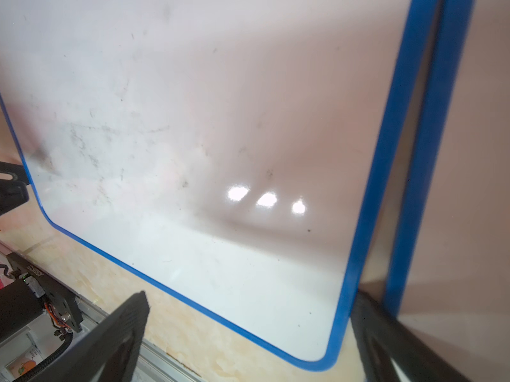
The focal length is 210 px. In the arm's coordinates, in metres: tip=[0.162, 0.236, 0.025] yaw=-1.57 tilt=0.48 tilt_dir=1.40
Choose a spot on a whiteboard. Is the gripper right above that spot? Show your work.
Whiteboard: pixel (195, 117)
Spot straight below the gripper: (265, 274)
Offset right in the picture: about -0.035 m
Offset up in the picture: about 0.073 m
Picture right, in the arm's axes = (cos(yaw), sin(yaw)) = (cos(-1.57), sin(-1.57)) = (0.001, -1.000)
Picture up, in the arm's axes = (-sin(yaw), cos(yaw)) = (1.000, 0.001)
Move = offset right * picture right + offset up * picture up = -0.035 * (0.001, -1.000) + 0.073 * (1.000, 0.001) = (0.073, 0.035) m
Goal = tip + move = (0.162, 0.236) + (0.073, 0.035) = (0.235, 0.271) m
Length of the move = sqrt(0.073^2 + 0.035^2) = 0.081 m
Lined up (within 0.02 m)? 0.081 >= 0.02, so no
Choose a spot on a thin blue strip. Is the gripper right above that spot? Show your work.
Thin blue strip: pixel (454, 19)
Spot straight below the gripper: (265, 274)
Offset right in the picture: about 0.048 m
Offset up in the picture: about 0.099 m
Picture right, in the arm's axes = (cos(yaw), sin(yaw)) = (cos(-1.57), sin(-1.57)) = (0.001, -1.000)
Picture up, in the arm's axes = (-sin(yaw), cos(yaw)) = (1.000, 0.001)
Move = offset right * picture right + offset up * picture up = 0.048 * (0.001, -1.000) + 0.099 * (1.000, 0.001) = (0.099, -0.048) m
Goal = tip + move = (0.162, 0.236) + (0.099, -0.048) = (0.261, 0.188) m
Length of the move = sqrt(0.099^2 + (-0.048)^2) = 0.110 m
Lined up (within 0.02 m)? 0.110 >= 0.02, so no
